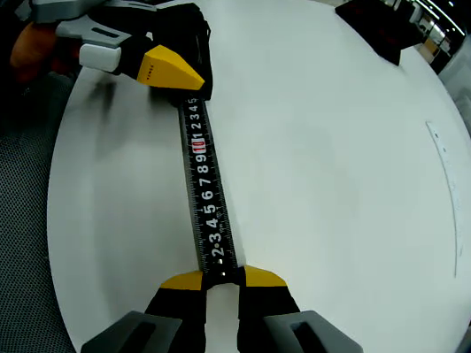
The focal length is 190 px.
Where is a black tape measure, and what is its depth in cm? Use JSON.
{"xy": [208, 209], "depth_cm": 11.6}
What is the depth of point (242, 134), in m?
0.158
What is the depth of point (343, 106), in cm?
16.7
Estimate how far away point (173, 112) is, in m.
0.170
